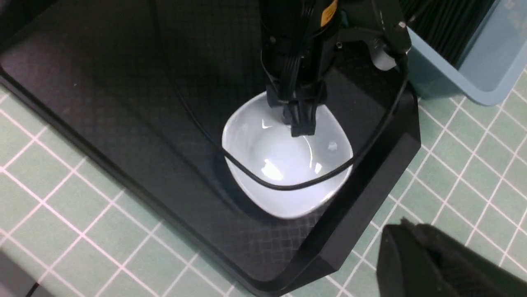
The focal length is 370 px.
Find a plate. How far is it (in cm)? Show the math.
Position in the image: (284, 164)
Opposite edges: (251, 99), (322, 204)
Span in the image = sqrt((322 - 251)^2 + (204 - 99)^2) = 127 px
Actual span ≈ 13.2 cm
Depth = focal length * actual span / span in the image = 370 * 13.2 / 127 = 38.5 cm
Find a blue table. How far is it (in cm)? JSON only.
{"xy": [453, 164], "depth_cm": 45.5}
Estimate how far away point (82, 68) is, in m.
0.379
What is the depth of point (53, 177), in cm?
35.7
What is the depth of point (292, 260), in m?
0.388
